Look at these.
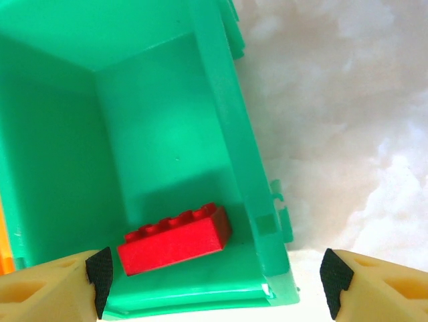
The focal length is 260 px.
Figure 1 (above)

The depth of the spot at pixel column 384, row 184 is 5.9 inches.
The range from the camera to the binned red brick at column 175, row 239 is 5.8 inches.
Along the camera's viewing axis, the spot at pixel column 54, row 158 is 5.6 inches out.
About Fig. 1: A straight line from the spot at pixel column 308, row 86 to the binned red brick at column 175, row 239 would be 4.7 inches long.
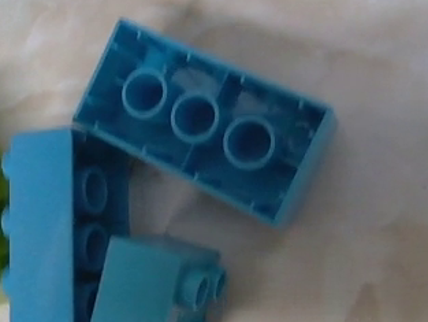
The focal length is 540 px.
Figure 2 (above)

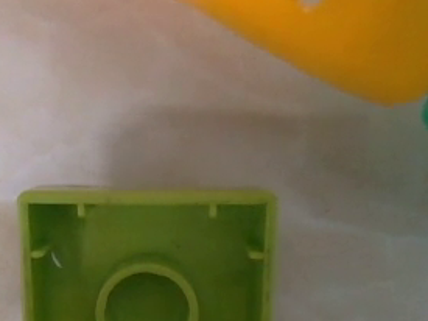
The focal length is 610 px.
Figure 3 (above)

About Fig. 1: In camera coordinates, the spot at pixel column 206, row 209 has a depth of 6.1 inches.
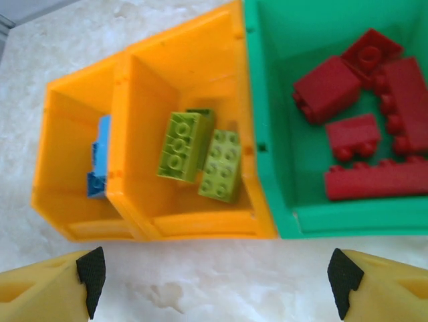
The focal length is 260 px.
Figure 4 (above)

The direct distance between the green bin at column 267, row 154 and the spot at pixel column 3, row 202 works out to 19.1 inches.
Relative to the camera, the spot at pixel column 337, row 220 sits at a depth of 6.7 inches.
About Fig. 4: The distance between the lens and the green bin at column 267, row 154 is 6.3 inches.
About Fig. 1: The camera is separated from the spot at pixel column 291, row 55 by 6.2 inches.
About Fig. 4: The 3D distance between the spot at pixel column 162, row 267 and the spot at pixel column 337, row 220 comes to 7.2 inches.
